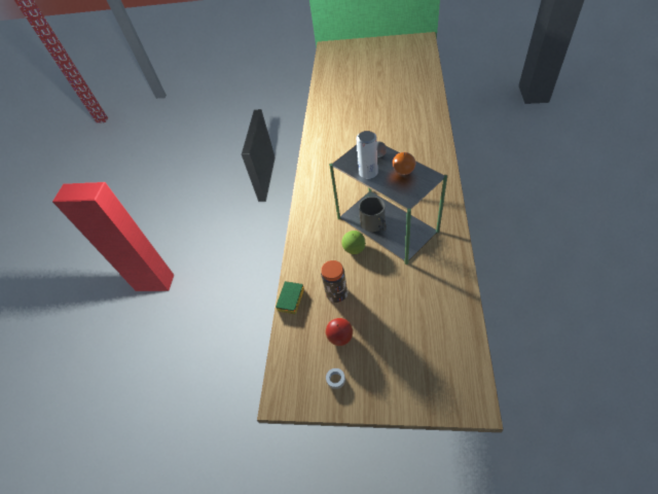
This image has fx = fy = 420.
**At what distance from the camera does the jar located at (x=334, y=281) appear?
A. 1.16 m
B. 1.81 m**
A.

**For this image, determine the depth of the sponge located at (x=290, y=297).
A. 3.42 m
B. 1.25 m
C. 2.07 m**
B.

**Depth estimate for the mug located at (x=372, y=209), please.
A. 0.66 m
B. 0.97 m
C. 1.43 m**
C.

